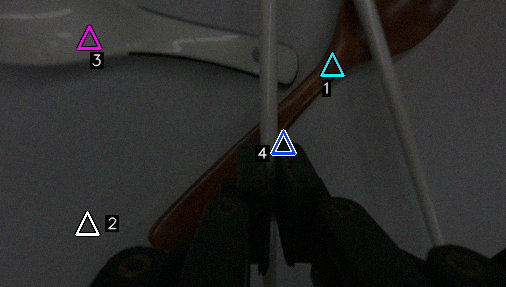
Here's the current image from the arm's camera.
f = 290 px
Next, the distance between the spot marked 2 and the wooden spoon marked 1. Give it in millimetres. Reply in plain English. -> Looks like 120 millimeters.
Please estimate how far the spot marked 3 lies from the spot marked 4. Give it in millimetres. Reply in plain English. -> That's roughly 87 millimeters.
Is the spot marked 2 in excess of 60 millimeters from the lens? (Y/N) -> Y
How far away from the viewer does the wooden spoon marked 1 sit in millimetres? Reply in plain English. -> Looks like 119 millimeters.
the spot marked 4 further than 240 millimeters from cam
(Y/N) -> N
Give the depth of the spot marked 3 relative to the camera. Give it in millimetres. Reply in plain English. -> Roughly 110 millimeters from the viewpoint.
